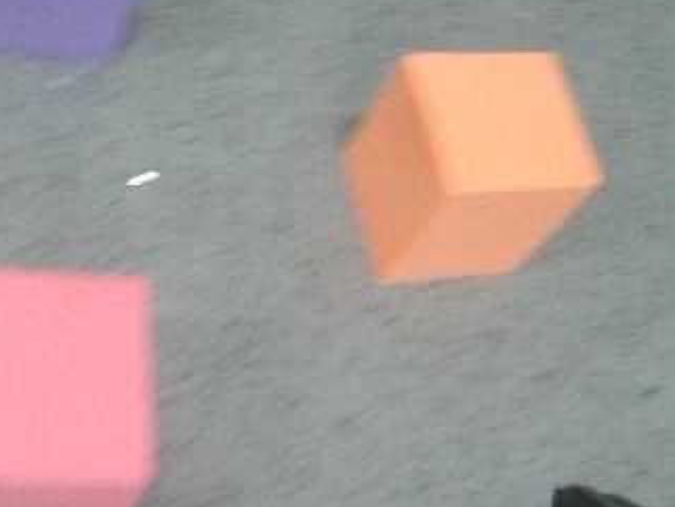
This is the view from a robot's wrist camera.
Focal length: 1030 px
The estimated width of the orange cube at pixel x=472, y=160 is 8.8 centimeters.
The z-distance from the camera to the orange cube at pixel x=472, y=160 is 35.4 centimeters.
